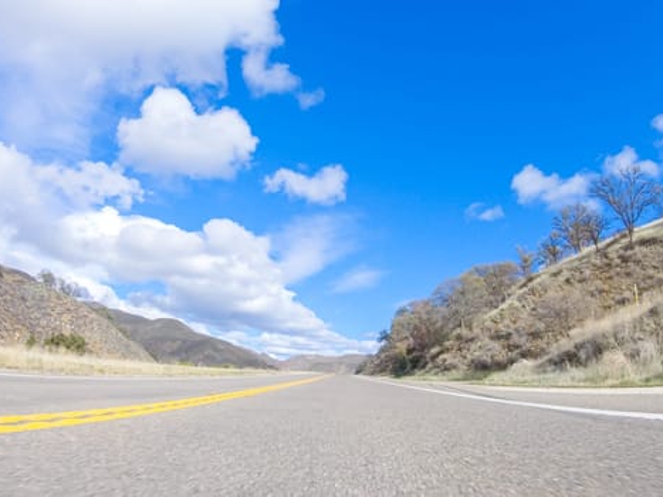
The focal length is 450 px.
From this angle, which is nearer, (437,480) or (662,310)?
(437,480)

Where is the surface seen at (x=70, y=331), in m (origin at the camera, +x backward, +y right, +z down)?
(-57.59, -32.63, 10.42)

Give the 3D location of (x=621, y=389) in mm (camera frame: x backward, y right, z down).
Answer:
(-7872, 5168, 2517)

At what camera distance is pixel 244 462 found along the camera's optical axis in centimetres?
229

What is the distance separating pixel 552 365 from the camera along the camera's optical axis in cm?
1918

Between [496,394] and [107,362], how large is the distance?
17.5 meters

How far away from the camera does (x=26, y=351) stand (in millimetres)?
16779

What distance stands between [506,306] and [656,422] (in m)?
47.9

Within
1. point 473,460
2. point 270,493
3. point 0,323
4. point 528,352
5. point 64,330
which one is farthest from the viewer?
point 64,330

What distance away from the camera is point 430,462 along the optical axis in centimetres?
233

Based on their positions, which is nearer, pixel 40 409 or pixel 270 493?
pixel 270 493

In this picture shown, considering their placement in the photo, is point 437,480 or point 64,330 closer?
point 437,480

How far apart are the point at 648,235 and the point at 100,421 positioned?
6047cm

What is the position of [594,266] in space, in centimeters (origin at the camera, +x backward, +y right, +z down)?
(-4588, 2727, 184)

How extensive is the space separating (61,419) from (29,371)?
10104mm

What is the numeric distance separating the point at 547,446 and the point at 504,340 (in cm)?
3495

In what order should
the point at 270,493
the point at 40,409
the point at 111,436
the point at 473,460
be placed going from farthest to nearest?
the point at 40,409, the point at 111,436, the point at 473,460, the point at 270,493

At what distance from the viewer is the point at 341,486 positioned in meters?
1.86

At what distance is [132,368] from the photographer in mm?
20492

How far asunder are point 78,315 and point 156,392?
65.2 meters

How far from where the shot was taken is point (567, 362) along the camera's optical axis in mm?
16558

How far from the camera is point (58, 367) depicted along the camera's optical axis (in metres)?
13.9

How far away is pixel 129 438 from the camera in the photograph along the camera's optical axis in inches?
113
